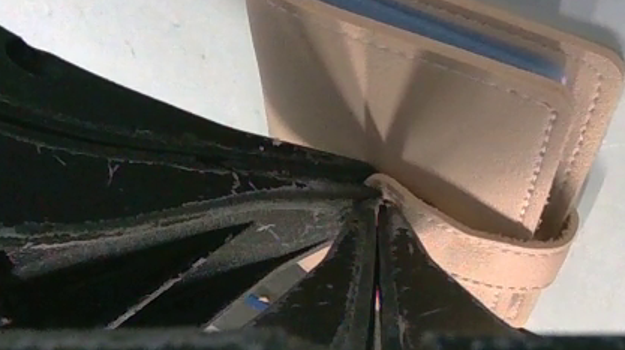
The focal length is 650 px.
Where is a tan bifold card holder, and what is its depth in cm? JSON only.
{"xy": [417, 83], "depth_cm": 12.5}
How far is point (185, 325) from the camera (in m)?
0.142
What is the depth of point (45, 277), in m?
0.115
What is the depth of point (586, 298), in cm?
16.6
